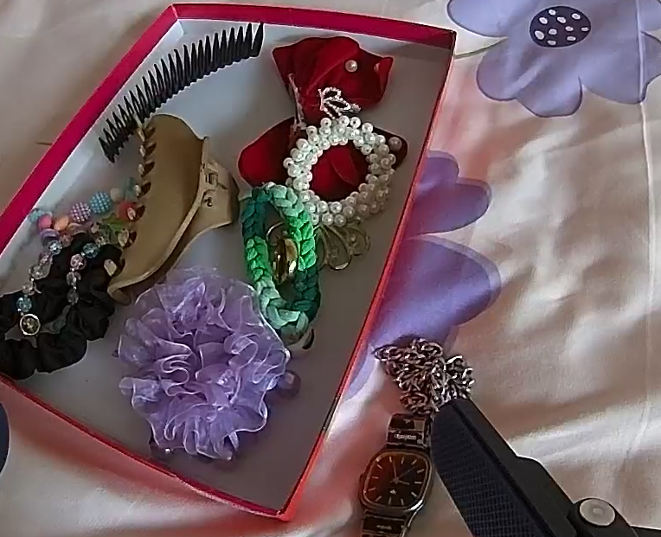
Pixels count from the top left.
1. How far is the watch at (387, 493) from where the picture was taken?
a: 0.205 metres b: 0.137 metres c: 0.305 metres d: 0.092 metres
a
2. The red box at (320, 348) or the surface at (458, 127), farther from camera?
a: the surface at (458, 127) b: the red box at (320, 348)
a
3. So how far away from us is the surface at (241, 249) in this picture?
a: 0.578 metres b: 0.264 metres
b
4. How far is the surface at (20, 60) from me, looking through this camera?
a: 0.393 metres b: 1.728 metres c: 0.824 metres d: 0.187 metres
a
5. What's the distance from my viewpoint to the surface at (466, 37)?
a: 0.953 metres b: 0.563 metres c: 0.332 metres d: 0.196 metres
c
6. Next: the surface at (157, 124) or the surface at (456, 283), which is closer to the camera?
a: the surface at (456, 283) b: the surface at (157, 124)
a
